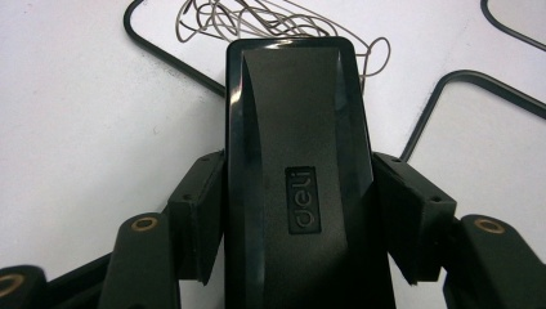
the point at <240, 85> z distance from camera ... 8.8 cm
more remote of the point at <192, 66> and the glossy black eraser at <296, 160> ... the point at <192, 66>
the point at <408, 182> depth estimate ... 7.1 cm
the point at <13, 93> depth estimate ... 13.3 cm
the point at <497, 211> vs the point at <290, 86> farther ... the point at <497, 211>
